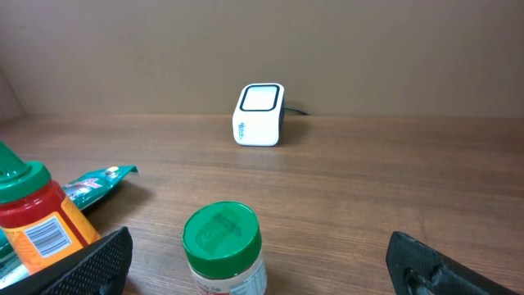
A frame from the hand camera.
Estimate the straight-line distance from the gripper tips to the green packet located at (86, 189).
about 36.7 cm
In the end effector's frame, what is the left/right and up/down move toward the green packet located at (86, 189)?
left: 24.4 cm; down: 13.7 cm
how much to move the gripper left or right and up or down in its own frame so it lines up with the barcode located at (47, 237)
left: 20.2 cm; down: 11.1 cm
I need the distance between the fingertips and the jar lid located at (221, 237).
about 13.0 cm
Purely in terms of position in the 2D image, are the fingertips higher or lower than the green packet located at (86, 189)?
lower
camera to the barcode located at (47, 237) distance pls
about 25.1 cm
